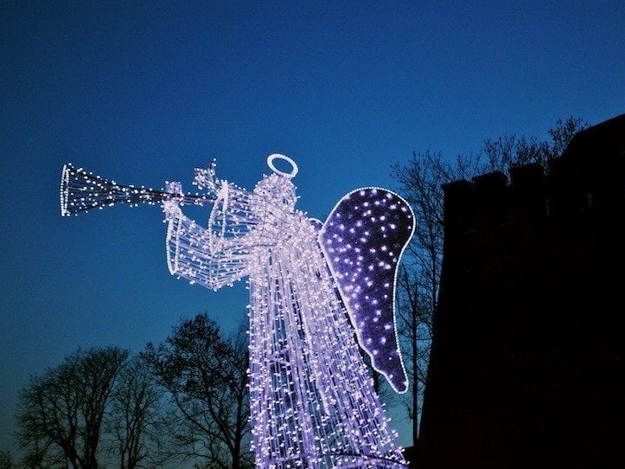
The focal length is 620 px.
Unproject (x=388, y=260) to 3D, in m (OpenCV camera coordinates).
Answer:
(1.14, 0.39, 9.31)

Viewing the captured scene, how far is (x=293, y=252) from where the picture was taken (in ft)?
30.1

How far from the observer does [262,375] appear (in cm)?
844

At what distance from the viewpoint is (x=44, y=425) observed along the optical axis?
78.0ft

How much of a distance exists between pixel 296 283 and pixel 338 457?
2.44m

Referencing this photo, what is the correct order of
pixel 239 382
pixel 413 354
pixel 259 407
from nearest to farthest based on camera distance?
pixel 259 407, pixel 413 354, pixel 239 382

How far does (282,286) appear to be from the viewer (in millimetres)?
9014

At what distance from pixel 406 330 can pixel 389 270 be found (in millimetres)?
9649

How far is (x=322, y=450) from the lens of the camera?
8184mm

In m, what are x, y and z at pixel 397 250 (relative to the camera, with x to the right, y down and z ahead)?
(1.28, 0.24, 9.35)

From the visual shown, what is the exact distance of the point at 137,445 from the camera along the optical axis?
2445 cm

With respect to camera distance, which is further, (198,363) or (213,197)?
(198,363)

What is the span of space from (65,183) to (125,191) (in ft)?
2.55

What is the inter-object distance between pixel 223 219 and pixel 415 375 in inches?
418

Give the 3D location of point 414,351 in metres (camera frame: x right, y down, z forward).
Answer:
(3.00, 3.45, 18.16)

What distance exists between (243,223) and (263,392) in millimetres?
2490

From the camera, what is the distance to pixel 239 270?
930 cm

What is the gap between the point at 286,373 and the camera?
854 centimetres

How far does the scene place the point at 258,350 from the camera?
859 centimetres

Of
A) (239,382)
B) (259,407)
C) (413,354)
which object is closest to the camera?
(259,407)

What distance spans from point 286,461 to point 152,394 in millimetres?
18771

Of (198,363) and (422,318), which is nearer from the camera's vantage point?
(422,318)

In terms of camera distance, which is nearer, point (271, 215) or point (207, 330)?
point (271, 215)
